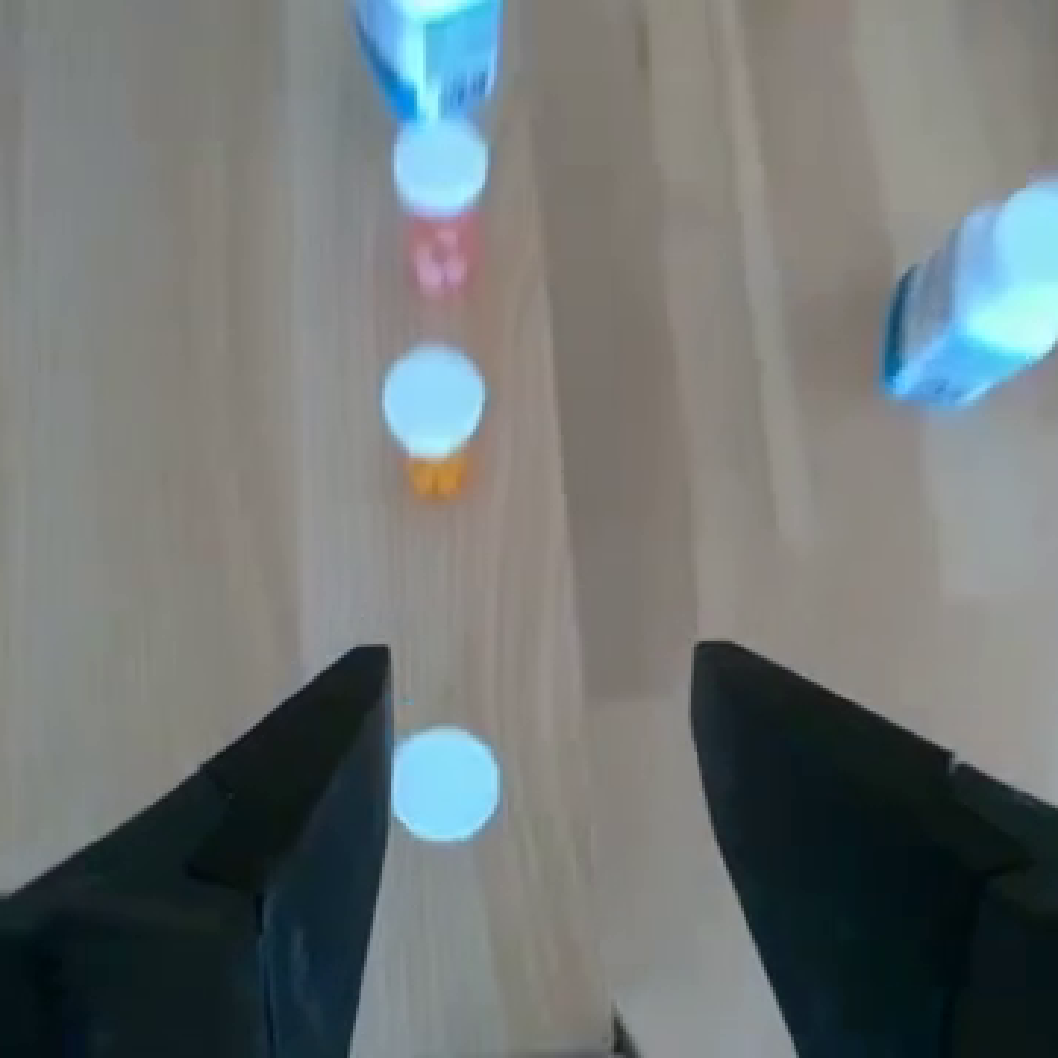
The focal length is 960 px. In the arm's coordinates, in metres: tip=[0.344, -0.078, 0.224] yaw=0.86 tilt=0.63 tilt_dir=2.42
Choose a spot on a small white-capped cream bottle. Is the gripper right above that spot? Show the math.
Small white-capped cream bottle: pixel (445, 780)
Spot straight below the gripper: (493, 741)
Offset right in the image ≈ -0.012 m
Offset up in the image ≈ -0.009 m
Image right, in the arm's axes = (cos(yaw), sin(yaw)) = (cos(0.86), sin(0.86)) = (0.652, 0.758)
Image up, in the arm's axes = (-sin(yaw), cos(yaw)) = (-0.758, 0.652)
Move = offset right × image right + offset up × image up = -0.012 × (0.652, 0.758) + (-0.009) × (-0.758, 0.652) = (-0.001, -0.015) m
New position = tip + move = (0.344, -0.078) + (-0.001, -0.015) = (0.343, -0.093) m
Distance to move = √((-0.001)² + (-0.015)²) = 0.015 m
Lined up (within 0.02 m)? 0.015 < 0.02, so yes
